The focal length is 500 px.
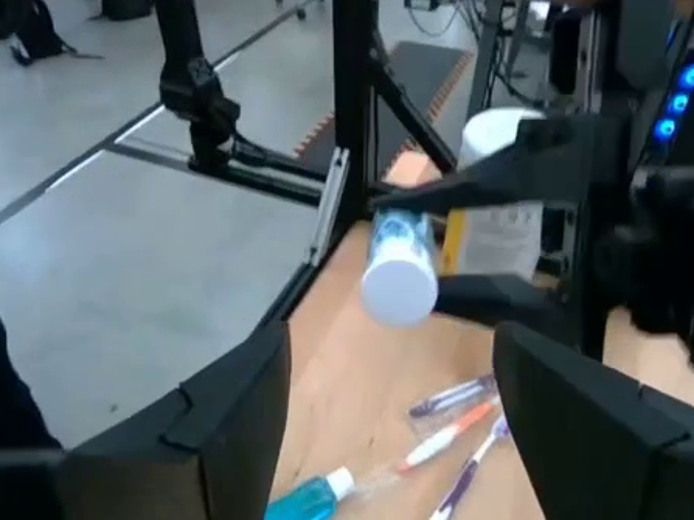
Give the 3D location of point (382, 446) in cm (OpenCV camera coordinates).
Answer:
(3.4, 17.7, 47.8)

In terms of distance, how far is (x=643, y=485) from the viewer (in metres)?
0.06

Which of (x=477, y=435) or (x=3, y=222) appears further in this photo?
(x=3, y=222)

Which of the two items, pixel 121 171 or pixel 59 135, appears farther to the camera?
pixel 59 135

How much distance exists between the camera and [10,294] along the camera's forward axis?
1740 millimetres

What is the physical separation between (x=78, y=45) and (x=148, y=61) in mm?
568

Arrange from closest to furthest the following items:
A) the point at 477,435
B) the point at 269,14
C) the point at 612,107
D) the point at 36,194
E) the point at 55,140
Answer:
the point at 612,107 → the point at 477,435 → the point at 36,194 → the point at 55,140 → the point at 269,14

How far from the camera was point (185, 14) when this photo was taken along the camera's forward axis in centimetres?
62.5

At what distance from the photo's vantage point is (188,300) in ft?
5.64

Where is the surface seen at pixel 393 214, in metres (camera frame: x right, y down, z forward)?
(0.017, -0.016, 0.180)

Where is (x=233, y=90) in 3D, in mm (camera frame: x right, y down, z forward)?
(-625, -937, 2783)

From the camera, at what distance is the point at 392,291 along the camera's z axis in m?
0.15

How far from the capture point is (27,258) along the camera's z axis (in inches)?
73.62

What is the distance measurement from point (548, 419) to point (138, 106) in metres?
2.96

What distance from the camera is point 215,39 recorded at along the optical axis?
129.32 inches

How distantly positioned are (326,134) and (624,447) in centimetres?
248.5

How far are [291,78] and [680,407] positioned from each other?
9.936ft

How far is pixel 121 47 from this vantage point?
321.7 centimetres

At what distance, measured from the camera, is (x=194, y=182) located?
86.42 inches

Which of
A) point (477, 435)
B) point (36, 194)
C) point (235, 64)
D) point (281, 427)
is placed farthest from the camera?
point (235, 64)

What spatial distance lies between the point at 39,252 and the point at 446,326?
182.8 cm

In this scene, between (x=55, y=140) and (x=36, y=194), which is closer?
(x=36, y=194)

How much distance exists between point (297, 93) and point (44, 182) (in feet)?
4.31
